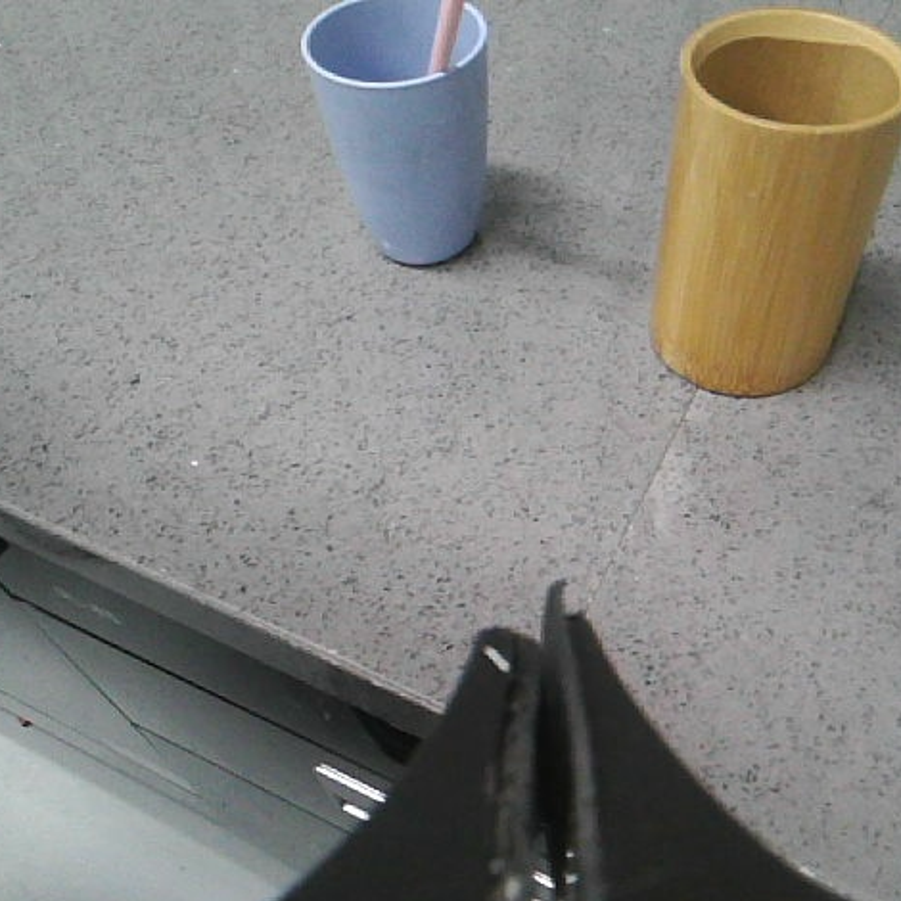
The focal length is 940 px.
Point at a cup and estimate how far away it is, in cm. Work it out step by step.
Location: (403, 125)
Endpoints: (326, 132), (485, 132)
Apparent span = 485 − 326 = 159 px
True span ≈ 6.9 cm
Depth = focal length × true span / apparent span = 940 × 6.9 / 159 = 40.8 cm
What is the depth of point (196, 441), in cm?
40.4
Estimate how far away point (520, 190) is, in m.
0.503
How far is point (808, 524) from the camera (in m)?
0.368
